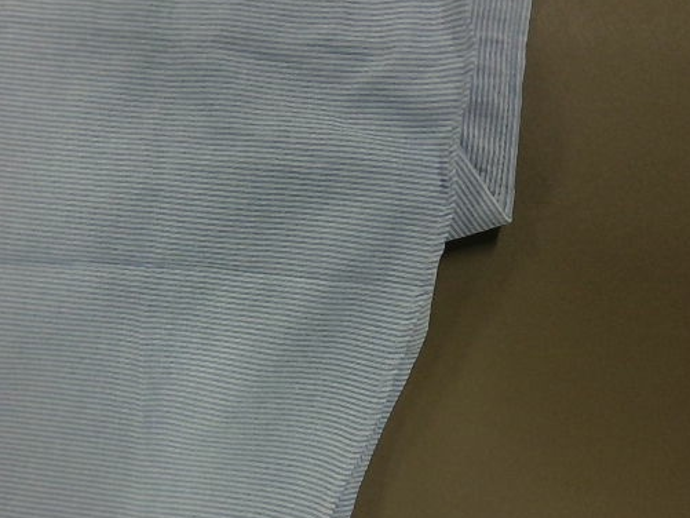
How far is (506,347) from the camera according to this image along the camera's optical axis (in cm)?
28.8

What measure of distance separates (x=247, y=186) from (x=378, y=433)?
0.416ft

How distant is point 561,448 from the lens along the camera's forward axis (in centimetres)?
28.5

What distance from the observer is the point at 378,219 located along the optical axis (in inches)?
11.21

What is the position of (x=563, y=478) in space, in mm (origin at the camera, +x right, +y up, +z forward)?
(99, -99, 284)

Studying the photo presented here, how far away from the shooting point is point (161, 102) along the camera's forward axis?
0.292 meters

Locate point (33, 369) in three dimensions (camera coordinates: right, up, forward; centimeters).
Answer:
(-14.4, -5.1, 29.5)

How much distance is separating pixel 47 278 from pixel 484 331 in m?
0.202

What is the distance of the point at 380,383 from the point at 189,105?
6.02 inches

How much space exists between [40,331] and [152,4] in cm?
15.8

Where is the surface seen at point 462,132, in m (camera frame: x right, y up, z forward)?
(0.053, 0.057, 0.289)

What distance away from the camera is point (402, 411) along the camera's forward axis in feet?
0.954

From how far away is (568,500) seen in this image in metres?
0.284

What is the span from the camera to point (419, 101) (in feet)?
0.941

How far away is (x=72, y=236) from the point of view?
29.3 cm

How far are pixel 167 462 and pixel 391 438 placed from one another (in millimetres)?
104

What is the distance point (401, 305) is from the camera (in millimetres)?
282

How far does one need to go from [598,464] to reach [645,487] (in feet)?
0.074
